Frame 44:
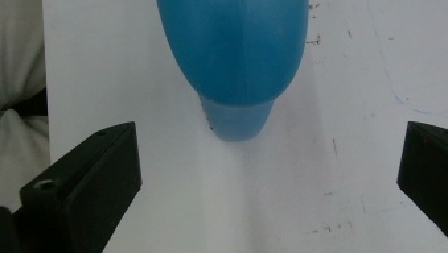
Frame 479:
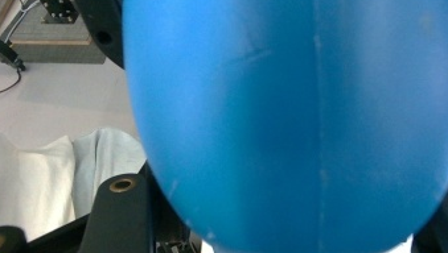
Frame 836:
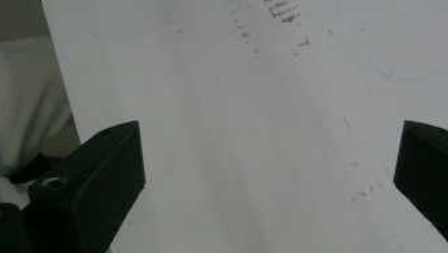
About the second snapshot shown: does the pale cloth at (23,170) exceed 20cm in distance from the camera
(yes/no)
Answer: Yes
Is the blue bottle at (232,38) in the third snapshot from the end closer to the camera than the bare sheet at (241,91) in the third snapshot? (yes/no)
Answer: Yes
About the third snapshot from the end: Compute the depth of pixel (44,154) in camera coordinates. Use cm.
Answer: 38.4
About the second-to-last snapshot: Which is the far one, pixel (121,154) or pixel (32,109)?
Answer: pixel (32,109)
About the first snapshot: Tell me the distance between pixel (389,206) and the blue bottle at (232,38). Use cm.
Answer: 21.9
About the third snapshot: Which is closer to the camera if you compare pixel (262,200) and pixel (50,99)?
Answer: pixel (262,200)
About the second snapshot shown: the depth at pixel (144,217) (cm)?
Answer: 6.7
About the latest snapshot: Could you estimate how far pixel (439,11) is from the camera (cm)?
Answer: 31.9
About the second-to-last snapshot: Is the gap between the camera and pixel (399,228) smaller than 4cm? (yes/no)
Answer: No
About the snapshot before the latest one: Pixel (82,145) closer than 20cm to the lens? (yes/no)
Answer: No
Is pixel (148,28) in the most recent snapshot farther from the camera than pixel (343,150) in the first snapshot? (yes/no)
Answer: Yes
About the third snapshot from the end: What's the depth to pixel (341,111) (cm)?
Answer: 24.7
